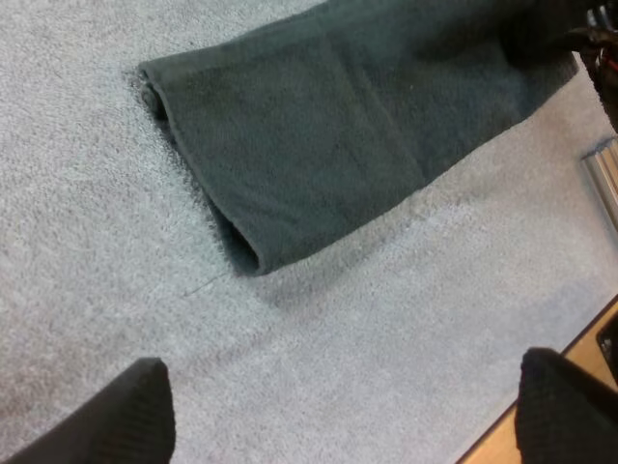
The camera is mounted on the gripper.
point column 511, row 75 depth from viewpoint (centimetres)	47
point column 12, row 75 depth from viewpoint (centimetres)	30
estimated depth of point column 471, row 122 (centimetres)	45
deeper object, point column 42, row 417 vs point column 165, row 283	point column 165, row 283
